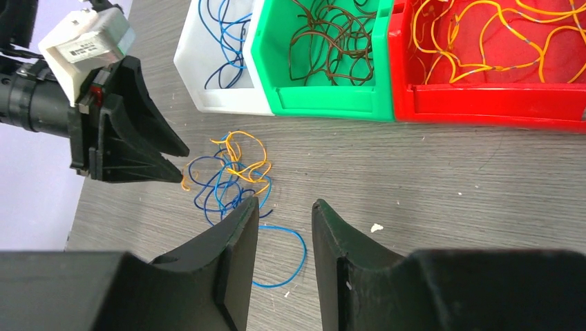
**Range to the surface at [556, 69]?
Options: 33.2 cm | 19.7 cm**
19.7 cm

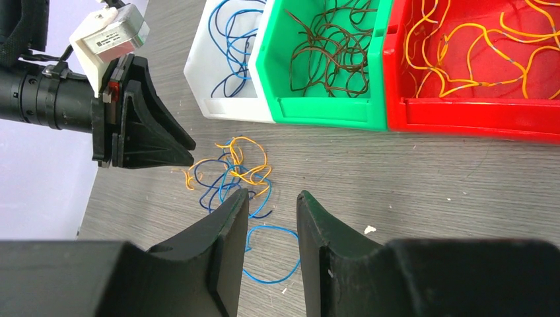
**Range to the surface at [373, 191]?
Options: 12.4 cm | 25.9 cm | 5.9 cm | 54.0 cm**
25.9 cm

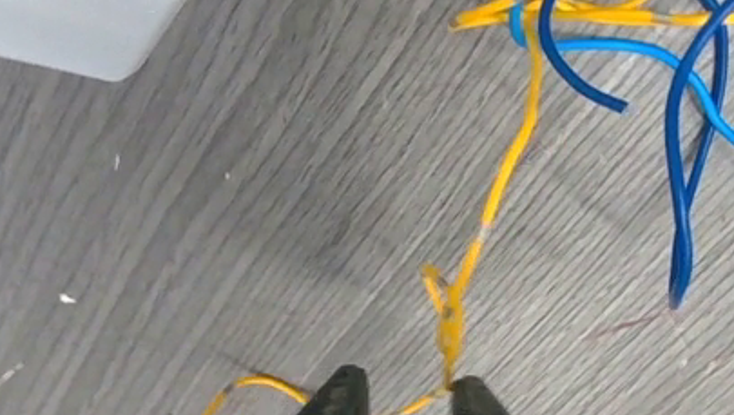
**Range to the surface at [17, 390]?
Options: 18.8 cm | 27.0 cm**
18.8 cm

